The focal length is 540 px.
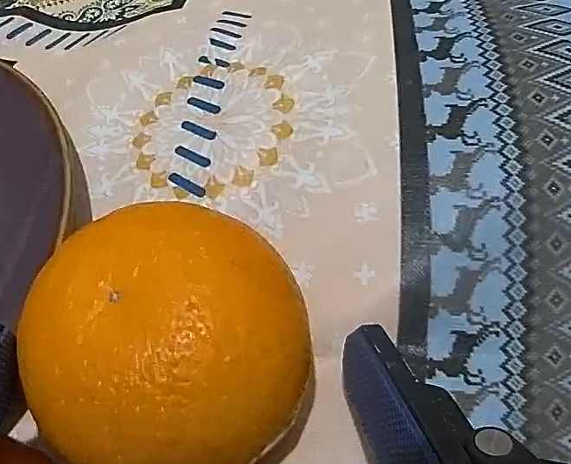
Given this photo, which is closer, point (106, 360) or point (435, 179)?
point (106, 360)

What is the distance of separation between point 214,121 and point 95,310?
0.090 metres

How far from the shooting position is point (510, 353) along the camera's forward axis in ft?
0.403

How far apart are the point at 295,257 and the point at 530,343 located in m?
0.065

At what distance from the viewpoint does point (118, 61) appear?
0.630ft

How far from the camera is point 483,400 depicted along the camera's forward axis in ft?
0.386

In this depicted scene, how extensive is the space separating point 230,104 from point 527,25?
0.352ft

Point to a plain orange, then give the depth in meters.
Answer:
(162, 350), 0.087 meters

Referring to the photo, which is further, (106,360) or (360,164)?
(360,164)

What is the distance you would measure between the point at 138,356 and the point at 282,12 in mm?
156

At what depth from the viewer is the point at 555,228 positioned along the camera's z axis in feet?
0.428

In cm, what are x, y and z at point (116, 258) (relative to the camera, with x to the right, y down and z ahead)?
(-3.1, 0.5, 9.6)

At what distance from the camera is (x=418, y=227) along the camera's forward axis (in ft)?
0.447

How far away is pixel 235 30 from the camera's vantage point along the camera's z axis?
19.4 centimetres

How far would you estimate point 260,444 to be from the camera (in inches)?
3.72

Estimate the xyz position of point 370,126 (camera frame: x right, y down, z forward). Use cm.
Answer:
(2.5, -3.0, 15.1)

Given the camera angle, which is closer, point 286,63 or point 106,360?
point 106,360

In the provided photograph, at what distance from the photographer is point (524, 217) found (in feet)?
0.435
